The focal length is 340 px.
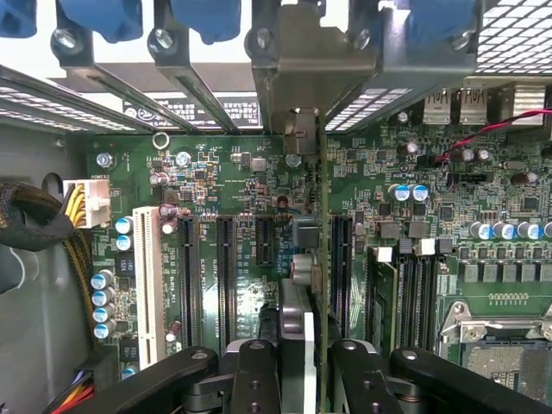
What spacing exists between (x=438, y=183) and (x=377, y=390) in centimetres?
13.3

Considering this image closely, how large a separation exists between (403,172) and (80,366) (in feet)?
0.641

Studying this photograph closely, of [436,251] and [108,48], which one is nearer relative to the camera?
[108,48]

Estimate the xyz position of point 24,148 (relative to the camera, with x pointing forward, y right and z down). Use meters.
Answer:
(0.144, -0.107, -0.027)

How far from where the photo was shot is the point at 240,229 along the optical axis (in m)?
0.183

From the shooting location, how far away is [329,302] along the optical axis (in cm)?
18.5

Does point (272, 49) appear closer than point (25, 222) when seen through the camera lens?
Yes

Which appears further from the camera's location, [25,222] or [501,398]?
[25,222]

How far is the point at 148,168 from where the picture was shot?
0.179 meters

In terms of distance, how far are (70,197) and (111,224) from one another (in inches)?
1.26

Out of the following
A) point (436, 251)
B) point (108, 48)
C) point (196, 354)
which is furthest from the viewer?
point (436, 251)

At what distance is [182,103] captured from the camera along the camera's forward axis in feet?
0.585

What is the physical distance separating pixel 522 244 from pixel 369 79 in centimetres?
16.4

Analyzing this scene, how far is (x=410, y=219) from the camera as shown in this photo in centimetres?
18.3

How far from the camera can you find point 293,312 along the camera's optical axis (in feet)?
0.392

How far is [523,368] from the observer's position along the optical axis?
190 mm

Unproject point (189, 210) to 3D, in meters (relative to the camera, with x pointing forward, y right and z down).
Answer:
(0.181, -0.046, -0.001)

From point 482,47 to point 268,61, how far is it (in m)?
0.083

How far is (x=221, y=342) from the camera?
187 millimetres

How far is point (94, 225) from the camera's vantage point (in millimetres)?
163

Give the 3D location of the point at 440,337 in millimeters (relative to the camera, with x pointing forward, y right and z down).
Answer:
(188, 92, 71)

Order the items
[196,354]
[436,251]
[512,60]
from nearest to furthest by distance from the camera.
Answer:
[196,354], [512,60], [436,251]

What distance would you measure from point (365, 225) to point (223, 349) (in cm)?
10.3
